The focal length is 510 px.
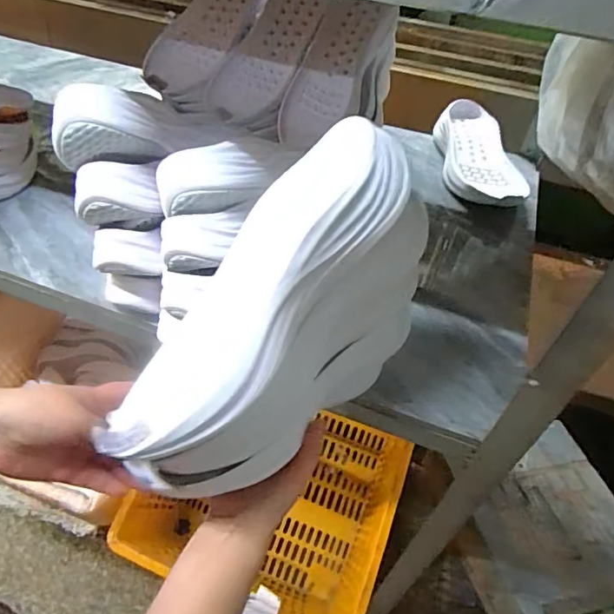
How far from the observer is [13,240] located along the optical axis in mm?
653

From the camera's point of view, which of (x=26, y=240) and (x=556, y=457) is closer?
(x=26, y=240)

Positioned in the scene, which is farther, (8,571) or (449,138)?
(8,571)

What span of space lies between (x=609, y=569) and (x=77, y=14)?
88.52 inches

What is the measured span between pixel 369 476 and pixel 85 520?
0.688 meters

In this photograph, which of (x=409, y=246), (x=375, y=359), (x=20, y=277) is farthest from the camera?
(x=20, y=277)

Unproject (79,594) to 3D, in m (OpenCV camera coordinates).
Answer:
(-0.556, 0.700, 1.170)

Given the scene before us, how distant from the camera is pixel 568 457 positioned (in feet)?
3.911

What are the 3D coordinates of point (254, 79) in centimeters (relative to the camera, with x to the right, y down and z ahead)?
(-8.5, -34.8, 80.3)

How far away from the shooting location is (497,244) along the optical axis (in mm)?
813

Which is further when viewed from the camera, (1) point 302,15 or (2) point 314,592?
(2) point 314,592

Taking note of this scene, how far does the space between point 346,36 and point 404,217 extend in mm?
514

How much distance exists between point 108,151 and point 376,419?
1.244ft

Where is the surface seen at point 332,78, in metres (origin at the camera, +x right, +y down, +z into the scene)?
(0.032, -0.335, 0.781)

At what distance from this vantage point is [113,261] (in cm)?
50.1

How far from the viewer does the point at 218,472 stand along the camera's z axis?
0.372 m

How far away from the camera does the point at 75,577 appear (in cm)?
119.7

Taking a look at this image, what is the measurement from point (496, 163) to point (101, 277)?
0.658 metres

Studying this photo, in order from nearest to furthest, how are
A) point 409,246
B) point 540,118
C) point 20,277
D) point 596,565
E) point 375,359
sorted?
point 409,246
point 375,359
point 20,277
point 540,118
point 596,565

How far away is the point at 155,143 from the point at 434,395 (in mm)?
379

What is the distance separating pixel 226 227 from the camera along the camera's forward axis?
465 millimetres

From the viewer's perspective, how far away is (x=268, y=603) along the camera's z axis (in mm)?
854

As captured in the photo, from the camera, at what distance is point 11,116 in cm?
68.8
